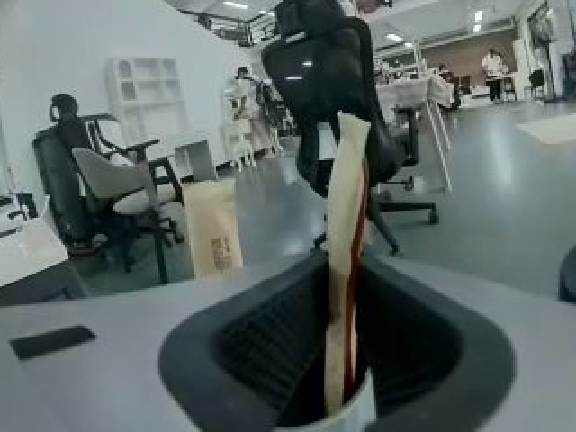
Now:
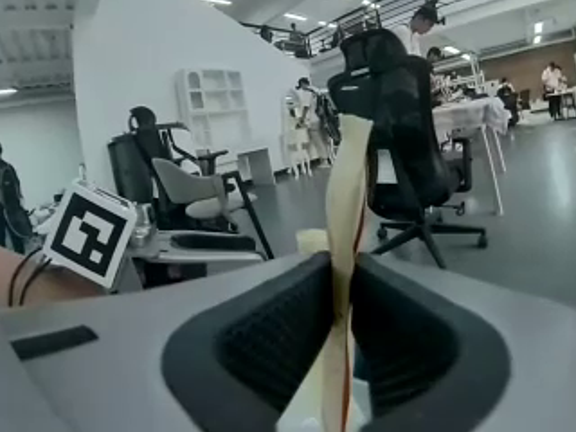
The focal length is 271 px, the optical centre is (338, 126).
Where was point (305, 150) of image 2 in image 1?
[247, 141]
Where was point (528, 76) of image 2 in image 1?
[468, 64]
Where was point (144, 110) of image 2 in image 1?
[66, 98]
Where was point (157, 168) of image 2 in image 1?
[78, 159]
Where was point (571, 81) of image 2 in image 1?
[510, 67]
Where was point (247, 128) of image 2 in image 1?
[184, 120]
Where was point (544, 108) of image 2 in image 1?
[484, 93]
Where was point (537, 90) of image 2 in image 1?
[477, 76]
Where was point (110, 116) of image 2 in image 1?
[34, 111]
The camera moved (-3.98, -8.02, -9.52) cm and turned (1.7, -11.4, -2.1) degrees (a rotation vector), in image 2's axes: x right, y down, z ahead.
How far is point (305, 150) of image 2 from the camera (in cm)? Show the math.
Same point in image 1: (247, 141)
Lens distortion: small
Corrected for the turn = (247, 141) rotated by (-1.7, 11.4, 2.1) degrees = (303, 146)
Disparity in y = 146 - 150 = -4 px, too small to triangulate
Depth ≈ 473.9 cm
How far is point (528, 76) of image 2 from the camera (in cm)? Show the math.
Same point in image 1: (468, 64)
Lens distortion: too large to triangulate
Depth ≈ 575.9 cm
